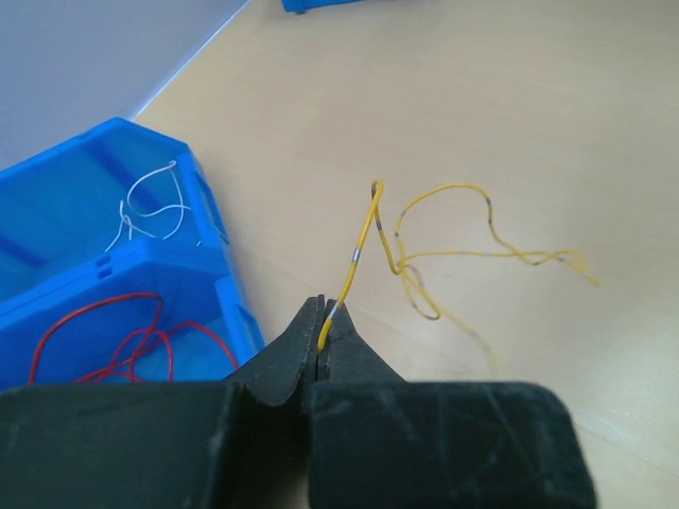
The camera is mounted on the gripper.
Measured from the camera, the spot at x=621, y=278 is 321 millimetres away.
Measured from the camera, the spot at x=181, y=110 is 518 millimetres away.
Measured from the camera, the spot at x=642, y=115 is 387 millimetres away.
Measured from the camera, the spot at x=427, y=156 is 412 millimetres away.
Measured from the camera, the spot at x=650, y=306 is 307 millimetres away.
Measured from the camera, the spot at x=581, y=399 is 288 millimetres away.
